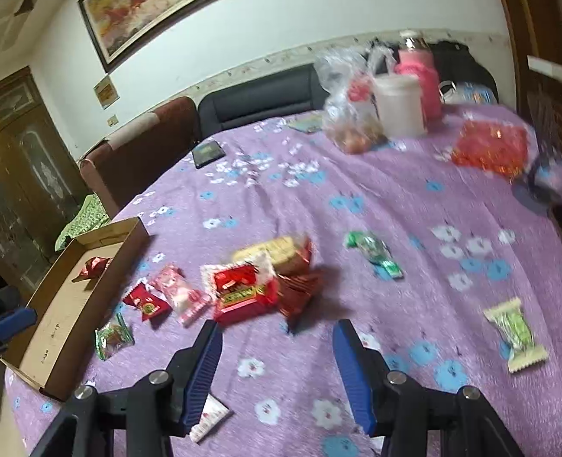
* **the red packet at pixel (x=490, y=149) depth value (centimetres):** 28
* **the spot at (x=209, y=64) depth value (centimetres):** 164
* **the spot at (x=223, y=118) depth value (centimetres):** 164
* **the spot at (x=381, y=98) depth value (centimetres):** 37
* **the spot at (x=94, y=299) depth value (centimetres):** 27
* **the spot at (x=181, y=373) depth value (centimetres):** 7
